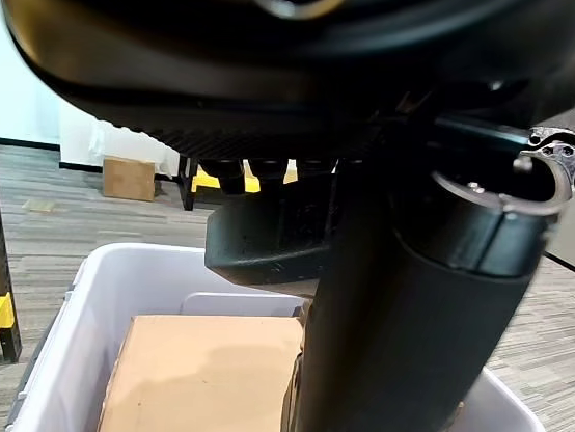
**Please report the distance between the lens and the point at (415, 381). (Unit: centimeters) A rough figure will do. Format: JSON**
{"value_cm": 7}

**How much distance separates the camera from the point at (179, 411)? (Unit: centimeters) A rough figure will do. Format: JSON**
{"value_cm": 36}

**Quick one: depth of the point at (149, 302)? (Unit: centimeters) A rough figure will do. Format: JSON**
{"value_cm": 54}

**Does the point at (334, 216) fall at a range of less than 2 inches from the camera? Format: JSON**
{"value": false}

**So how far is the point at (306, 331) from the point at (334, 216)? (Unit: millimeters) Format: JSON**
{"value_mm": 37}

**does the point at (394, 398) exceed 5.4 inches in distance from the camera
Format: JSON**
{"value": false}

